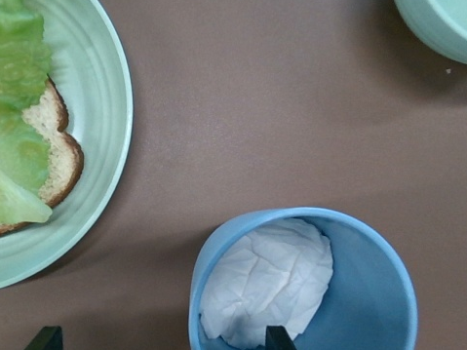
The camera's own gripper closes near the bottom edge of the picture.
What is the full left/right, up/down, forward/back move of the jaws toward the lettuce plate @ (x=102, y=101)? In centimetres, please. Return JSON. Count right and up and forward as positive.
Answer:
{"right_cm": -3.8, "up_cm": 11.0, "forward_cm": 5.9}
